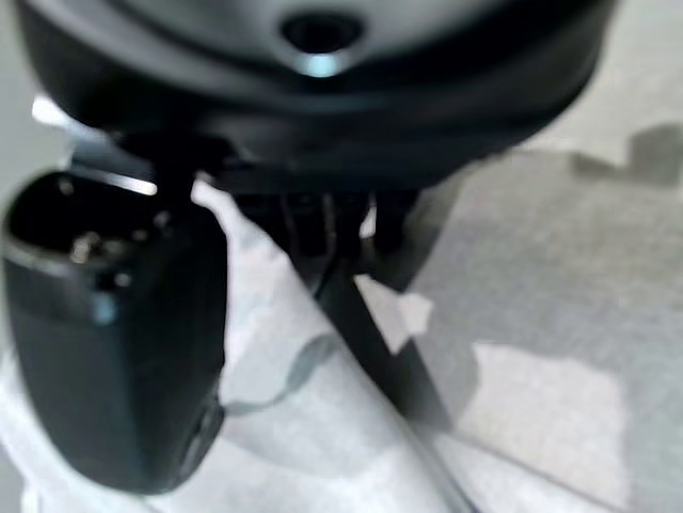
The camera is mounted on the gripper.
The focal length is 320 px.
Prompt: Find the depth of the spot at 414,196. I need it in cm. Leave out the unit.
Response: 9.8

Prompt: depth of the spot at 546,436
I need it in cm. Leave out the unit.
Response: 9.2

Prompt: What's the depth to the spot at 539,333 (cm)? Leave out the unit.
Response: 9.9

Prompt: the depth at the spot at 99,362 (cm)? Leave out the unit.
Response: 5.8

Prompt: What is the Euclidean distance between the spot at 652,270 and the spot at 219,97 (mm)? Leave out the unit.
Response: 118

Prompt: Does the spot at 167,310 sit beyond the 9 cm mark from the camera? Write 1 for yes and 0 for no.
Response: 0

